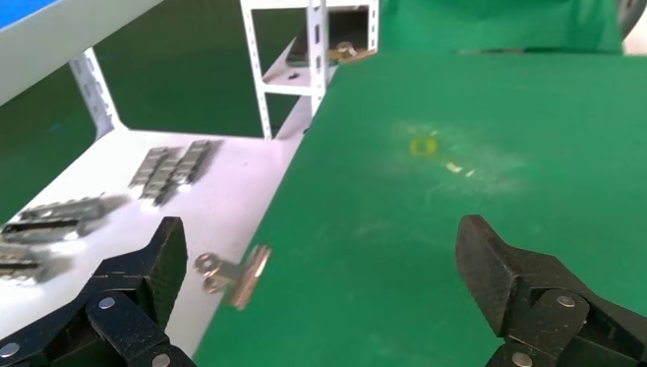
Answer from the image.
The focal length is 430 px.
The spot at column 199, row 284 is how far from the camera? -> 20.1 inches
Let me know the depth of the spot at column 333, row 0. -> 51.4 inches
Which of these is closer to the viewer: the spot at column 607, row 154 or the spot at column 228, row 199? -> the spot at column 607, row 154
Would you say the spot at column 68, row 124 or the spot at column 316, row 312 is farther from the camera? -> the spot at column 68, row 124
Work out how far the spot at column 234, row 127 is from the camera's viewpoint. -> 76.8 inches
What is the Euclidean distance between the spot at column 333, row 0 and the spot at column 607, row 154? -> 39.2 inches
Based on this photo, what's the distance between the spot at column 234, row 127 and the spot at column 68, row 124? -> 39.7 inches
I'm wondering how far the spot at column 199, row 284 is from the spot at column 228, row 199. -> 6.2 inches
